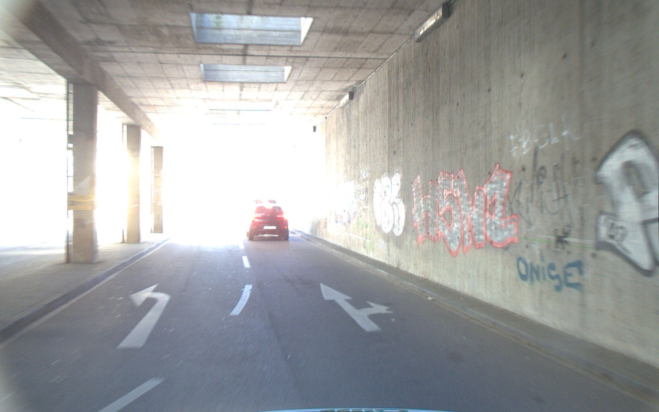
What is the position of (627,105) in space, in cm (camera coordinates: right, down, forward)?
(296, -93, 561)

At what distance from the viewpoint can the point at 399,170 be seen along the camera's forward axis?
1314 centimetres

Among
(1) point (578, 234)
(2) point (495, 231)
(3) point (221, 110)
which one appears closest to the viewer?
(1) point (578, 234)

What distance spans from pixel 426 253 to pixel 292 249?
9771 millimetres

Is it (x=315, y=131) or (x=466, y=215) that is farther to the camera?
(x=315, y=131)

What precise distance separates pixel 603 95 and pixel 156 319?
630 centimetres

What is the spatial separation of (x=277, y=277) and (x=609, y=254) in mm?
7922

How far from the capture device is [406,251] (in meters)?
12.5

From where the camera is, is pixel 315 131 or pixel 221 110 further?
pixel 315 131

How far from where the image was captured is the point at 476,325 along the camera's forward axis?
7543mm

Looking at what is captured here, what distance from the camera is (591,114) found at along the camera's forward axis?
241 inches

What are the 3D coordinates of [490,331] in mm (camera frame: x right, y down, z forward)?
(2047, 1607, 7279)

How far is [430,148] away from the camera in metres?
11.0

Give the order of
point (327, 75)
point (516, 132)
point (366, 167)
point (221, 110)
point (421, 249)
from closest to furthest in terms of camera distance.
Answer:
point (516, 132) < point (421, 249) < point (327, 75) < point (366, 167) < point (221, 110)

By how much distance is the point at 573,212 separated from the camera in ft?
21.2

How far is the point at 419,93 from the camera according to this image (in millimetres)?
11614

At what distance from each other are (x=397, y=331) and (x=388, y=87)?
805 centimetres

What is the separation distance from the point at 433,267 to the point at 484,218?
2.36m

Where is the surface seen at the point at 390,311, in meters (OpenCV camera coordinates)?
(0.85, 1.60, 8.56)

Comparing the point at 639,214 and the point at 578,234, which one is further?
the point at 578,234

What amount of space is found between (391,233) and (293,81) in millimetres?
5174

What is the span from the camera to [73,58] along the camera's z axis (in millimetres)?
11473

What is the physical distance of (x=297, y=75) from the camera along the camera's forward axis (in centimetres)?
1506
